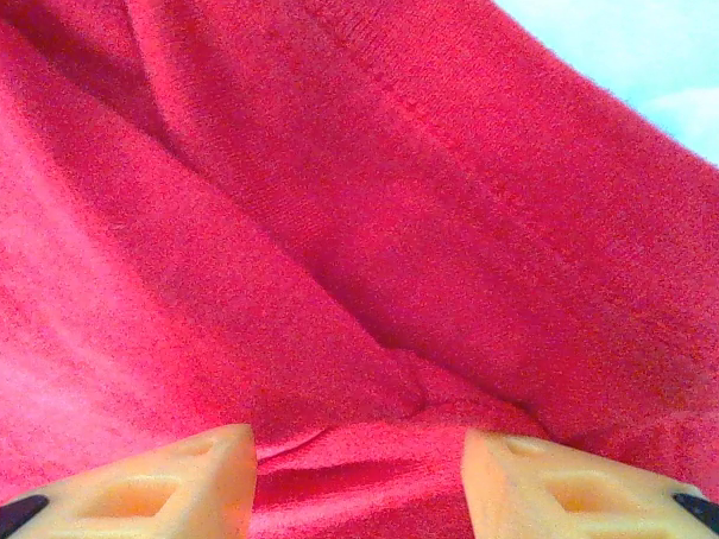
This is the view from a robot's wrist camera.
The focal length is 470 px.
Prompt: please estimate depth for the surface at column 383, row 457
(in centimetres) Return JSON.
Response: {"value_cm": 10.2}

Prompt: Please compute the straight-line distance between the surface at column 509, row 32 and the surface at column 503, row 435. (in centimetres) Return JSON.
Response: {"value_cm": 6.8}

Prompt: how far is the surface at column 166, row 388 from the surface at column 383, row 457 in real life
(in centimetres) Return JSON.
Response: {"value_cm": 5.0}

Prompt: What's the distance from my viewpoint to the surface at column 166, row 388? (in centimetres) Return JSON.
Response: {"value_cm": 10.2}

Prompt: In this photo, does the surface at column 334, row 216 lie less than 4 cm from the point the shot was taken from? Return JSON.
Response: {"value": false}

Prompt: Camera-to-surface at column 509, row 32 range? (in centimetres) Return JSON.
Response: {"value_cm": 7.2}

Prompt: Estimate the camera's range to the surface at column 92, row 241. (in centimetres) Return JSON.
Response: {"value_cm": 9.1}

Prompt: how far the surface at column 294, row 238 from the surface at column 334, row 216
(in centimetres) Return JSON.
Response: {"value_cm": 0.9}

